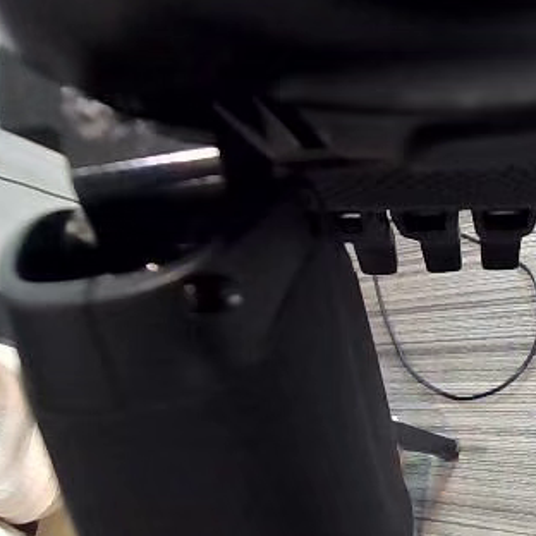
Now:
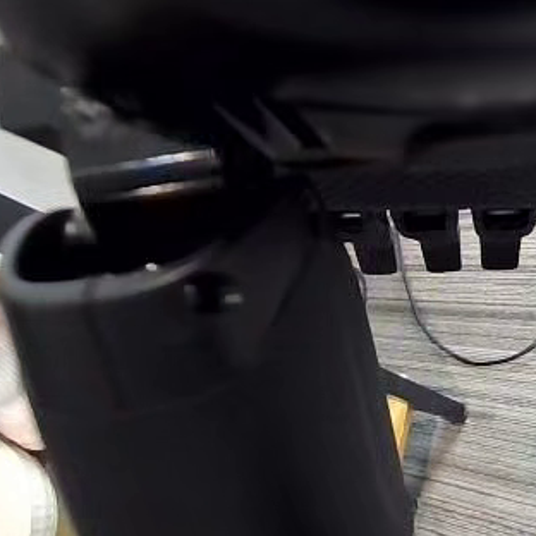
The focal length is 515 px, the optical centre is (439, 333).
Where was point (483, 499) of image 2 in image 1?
[484, 533]
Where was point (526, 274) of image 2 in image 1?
[503, 306]
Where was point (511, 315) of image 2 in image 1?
[492, 347]
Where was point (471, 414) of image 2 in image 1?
[463, 449]
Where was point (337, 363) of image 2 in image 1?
on the gripper
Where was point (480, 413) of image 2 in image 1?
[472, 447]
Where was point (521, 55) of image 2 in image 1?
on the gripper
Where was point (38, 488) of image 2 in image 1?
out of view
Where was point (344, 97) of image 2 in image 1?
on the gripper
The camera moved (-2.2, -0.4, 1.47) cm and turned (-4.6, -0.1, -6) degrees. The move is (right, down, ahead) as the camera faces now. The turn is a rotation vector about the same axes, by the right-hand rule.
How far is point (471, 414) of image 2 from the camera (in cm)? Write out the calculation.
In image 1: (463, 449)
Lens distortion: small
Without the rotation = (463, 449) rotated by (4.6, 0.1, 6) degrees = (454, 408)
Shift in x = 454 - 471 = -17 px
Pixels from centre = 454 - 439 = 15 px
Depth = (focal length * move right - pixels from centre * move ahead) / shift = (515 * (-2.2) - 15 * 1.47) / (-17) = (-1133 - 22.05) / (-17) = -1155.05 / (-17) = 67.9 cm
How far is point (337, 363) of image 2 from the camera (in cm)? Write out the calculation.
In image 1: it moves with the camera, so can't triangulate
Estimated depth: about 5.5 cm
